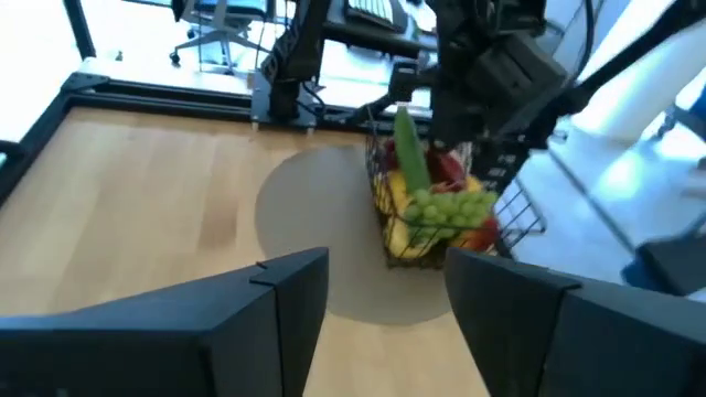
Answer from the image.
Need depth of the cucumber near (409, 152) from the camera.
That's 55.0cm.
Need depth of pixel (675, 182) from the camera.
That's 249.9cm.
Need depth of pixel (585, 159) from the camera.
That's 248.0cm.
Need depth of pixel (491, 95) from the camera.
That's 34.5cm.
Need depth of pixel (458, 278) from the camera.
That's 10.2cm.
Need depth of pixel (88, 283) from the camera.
That's 41.7cm.
